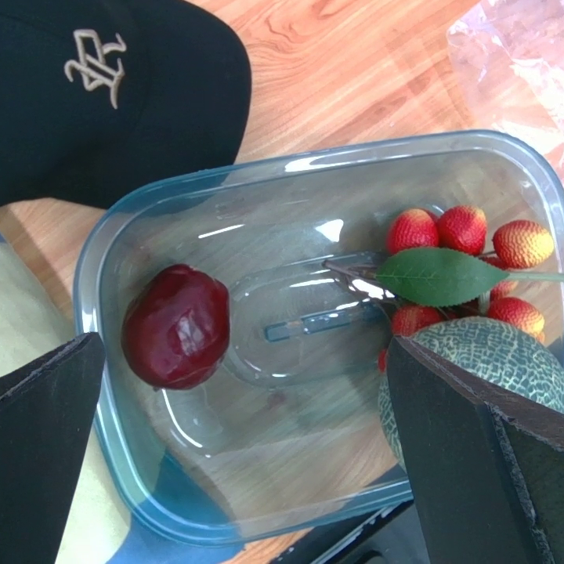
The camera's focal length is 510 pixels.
Query: Between the black cap at pixel (69, 94) and the dark red fruit at pixel (177, 326), what's the distance? Roughly is fine. Answer in a sentence.
Result: The vector from the black cap at pixel (69, 94) to the dark red fruit at pixel (177, 326) has a length of 6 inches.
Query: I'm curious how wide the dark red fruit at pixel (177, 326) is. Roughly is fine. Answer in a sentence.
Result: The true width of the dark red fruit at pixel (177, 326) is 3 inches.
